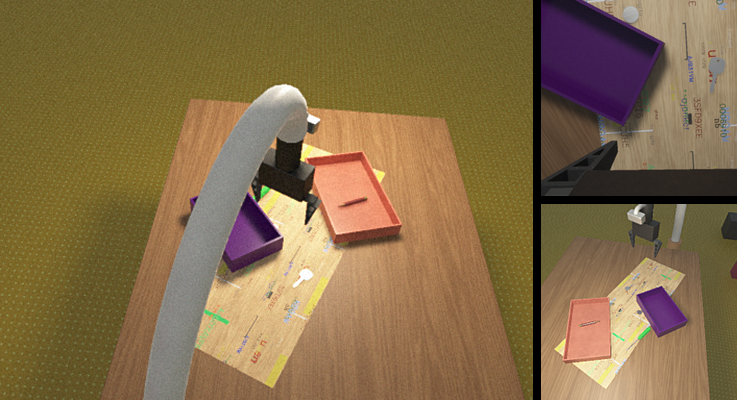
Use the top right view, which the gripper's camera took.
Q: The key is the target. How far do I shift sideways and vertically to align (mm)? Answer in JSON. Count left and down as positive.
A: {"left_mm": -58, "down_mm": -37}
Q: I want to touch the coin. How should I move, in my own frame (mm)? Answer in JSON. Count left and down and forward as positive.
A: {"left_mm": 78, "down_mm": -122, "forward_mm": 226}
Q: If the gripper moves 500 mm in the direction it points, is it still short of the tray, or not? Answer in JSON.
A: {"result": false}
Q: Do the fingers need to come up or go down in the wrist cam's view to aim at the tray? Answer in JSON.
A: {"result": "up"}
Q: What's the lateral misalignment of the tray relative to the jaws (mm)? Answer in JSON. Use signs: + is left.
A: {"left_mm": 155}
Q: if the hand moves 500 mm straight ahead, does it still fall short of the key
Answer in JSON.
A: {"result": false}
